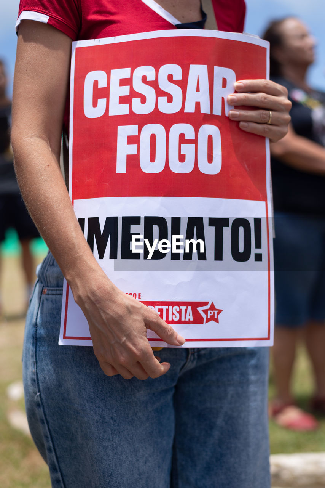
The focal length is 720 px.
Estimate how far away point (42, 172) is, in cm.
104.6
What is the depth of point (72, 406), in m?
1.081
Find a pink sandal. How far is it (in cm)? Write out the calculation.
Position in the image: (292, 417)
Edge pixels: (269, 408), (317, 427)
Size in pixels = sqrt((317 - 269)**2 + (427 - 408)**2) = 52 px
Physical size ~ 17.2 cm
Depth = focal length * physical size / size in pixels = 720 * 17.2 / 52 = 238.2 cm
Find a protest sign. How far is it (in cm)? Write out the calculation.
Position in the image: (174, 183)
Edge pixels: (144, 34), (203, 344)
Size in pixels = sqrt((203 - 144)**2 + (344 - 34)**2) = 316 px
Physical size ~ 47.0 cm
Depth = focal length * physical size / size in pixels = 720 * 47.0 / 316 = 107.1 cm
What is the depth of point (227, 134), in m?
1.093
